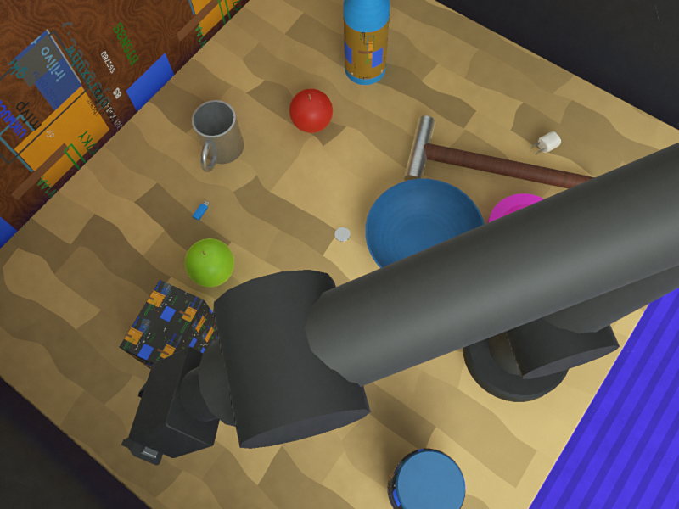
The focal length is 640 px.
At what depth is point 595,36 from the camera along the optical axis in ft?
3.483

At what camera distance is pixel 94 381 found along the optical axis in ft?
2.896

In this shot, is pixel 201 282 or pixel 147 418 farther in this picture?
pixel 201 282

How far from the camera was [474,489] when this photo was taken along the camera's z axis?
2.683 ft

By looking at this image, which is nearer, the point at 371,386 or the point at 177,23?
the point at 371,386

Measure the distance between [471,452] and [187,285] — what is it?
461 millimetres

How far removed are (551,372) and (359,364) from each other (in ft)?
1.127

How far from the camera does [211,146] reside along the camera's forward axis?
96.1cm

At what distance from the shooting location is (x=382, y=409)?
0.859 meters

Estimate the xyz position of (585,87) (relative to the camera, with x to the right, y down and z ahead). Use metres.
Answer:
(0.405, -0.275, 1.047)

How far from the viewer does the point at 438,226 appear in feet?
3.131

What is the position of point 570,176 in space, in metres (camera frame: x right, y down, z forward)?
(0.348, -0.118, 0.957)

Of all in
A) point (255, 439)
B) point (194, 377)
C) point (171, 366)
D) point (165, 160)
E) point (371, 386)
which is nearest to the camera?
point (255, 439)

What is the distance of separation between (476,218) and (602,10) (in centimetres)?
41.2

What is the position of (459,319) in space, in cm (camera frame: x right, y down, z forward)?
(8.8, 4.7, 46.4)

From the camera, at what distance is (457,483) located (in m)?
0.691

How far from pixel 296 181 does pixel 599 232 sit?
2.017 feet

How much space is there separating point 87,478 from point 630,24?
3.469 ft

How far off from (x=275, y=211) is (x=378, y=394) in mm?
316

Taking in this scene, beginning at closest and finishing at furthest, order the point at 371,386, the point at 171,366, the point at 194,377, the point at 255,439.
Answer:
1. the point at 255,439
2. the point at 194,377
3. the point at 171,366
4. the point at 371,386

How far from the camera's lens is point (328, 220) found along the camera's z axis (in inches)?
38.07

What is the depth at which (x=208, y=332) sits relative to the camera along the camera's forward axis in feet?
2.694
